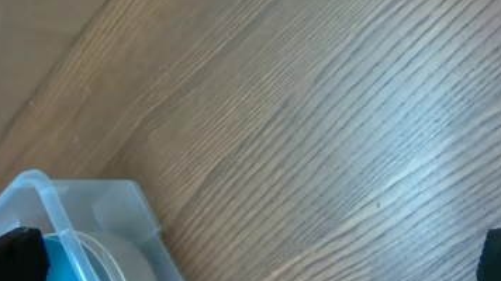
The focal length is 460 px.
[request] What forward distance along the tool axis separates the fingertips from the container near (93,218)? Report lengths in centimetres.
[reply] Approx. 30cm.
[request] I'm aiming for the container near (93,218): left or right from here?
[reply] Left.
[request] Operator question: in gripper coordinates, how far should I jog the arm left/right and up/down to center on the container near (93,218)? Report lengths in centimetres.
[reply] 17cm left, 25cm down.
